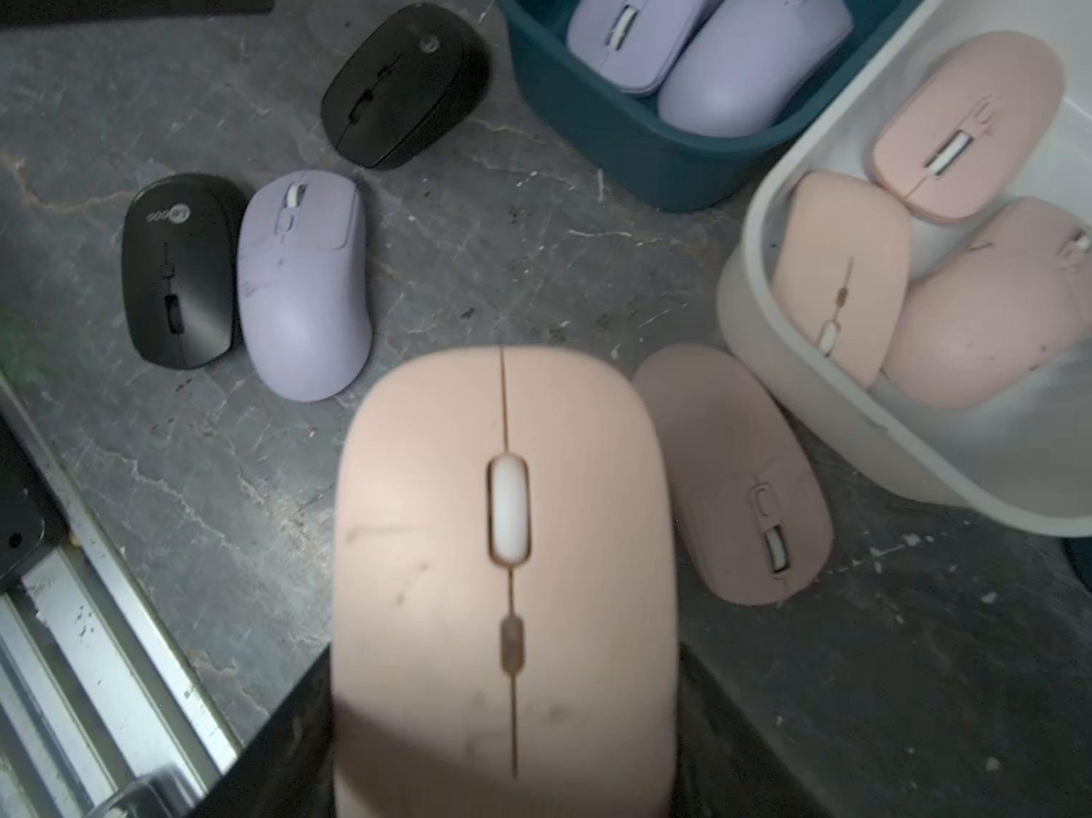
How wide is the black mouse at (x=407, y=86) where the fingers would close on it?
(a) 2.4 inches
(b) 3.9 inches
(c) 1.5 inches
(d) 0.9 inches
a
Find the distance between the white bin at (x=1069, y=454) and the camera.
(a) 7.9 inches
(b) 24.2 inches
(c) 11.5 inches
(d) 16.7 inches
a
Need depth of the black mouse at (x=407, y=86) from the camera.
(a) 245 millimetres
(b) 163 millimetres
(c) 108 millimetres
a
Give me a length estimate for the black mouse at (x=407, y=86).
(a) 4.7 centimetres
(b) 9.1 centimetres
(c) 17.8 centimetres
b
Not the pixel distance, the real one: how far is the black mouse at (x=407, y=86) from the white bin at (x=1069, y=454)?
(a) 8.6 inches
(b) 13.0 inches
b
